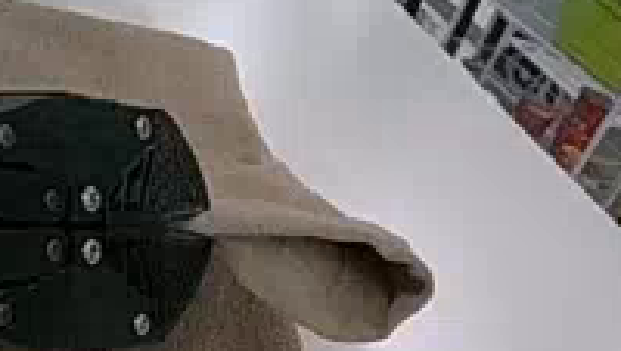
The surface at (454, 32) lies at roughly 230 cm from the camera.
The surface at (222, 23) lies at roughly 70 cm from the camera.
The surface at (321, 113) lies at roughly 61 cm from the camera.
